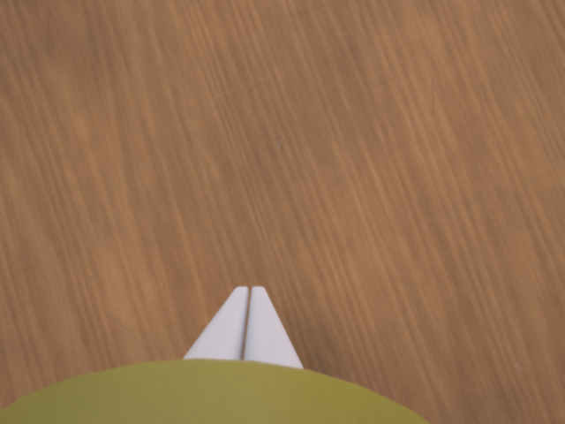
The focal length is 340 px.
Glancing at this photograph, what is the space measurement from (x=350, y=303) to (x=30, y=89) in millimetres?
146

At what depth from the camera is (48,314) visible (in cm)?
12.6

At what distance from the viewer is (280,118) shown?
0.127 metres

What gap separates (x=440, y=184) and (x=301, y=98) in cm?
5.9

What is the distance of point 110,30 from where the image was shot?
5.26 inches

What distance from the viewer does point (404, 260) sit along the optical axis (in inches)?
4.73

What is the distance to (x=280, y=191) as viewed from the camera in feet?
0.409

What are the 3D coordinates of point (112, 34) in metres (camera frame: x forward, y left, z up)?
(0.133, 0.066, 0.069)

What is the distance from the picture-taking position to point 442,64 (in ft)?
0.410

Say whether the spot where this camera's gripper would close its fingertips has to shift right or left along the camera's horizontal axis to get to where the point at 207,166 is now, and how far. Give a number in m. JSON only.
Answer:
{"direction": "left", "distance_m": 0.018}

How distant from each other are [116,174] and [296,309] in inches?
3.27

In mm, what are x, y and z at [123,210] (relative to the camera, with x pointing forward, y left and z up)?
(127, 59, 0)

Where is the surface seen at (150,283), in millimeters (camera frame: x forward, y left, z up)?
(125, 48, -26)

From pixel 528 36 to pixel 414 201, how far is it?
0.073 meters

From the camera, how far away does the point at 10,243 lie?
0.423ft

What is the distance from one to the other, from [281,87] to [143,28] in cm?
5.9

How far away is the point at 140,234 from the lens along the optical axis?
126 mm

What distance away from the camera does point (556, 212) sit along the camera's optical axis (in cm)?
11.9

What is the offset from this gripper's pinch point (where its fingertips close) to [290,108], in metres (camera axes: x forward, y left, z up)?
(0.017, -0.013, 0.064)

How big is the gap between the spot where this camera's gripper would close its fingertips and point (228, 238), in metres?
0.023

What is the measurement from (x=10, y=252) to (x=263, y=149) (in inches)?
4.02
